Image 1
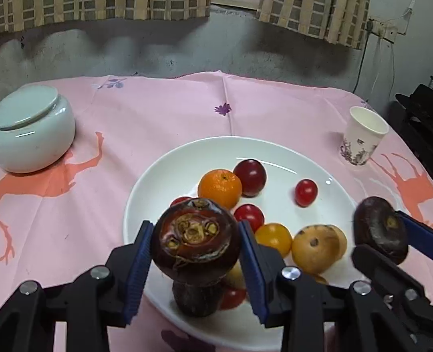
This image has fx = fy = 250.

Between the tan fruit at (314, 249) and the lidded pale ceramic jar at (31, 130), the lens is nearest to the tan fruit.
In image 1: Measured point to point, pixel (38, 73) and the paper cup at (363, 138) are 1109 mm apart.
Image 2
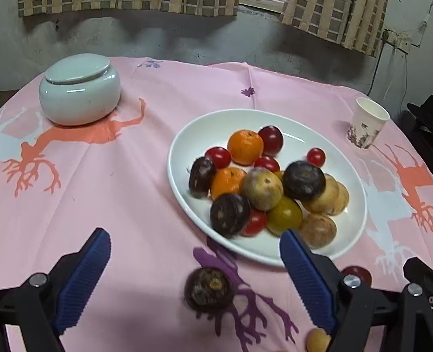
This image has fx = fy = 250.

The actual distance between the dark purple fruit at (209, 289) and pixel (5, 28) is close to 1354 mm.
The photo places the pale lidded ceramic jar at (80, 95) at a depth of 293 mm.
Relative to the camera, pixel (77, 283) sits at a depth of 74 mm.
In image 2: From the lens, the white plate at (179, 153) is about 287 mm away.
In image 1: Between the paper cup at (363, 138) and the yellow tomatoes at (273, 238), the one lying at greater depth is the paper cup.
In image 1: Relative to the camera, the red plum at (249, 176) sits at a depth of 270 mm.
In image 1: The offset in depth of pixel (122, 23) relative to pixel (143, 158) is 416 mm.
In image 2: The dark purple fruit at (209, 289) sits 184 mm from the camera.
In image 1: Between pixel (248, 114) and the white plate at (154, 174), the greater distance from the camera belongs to pixel (248, 114).
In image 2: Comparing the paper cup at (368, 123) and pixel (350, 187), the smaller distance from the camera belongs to pixel (350, 187).
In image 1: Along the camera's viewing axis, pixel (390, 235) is 122 mm out.
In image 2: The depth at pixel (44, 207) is 218 mm.
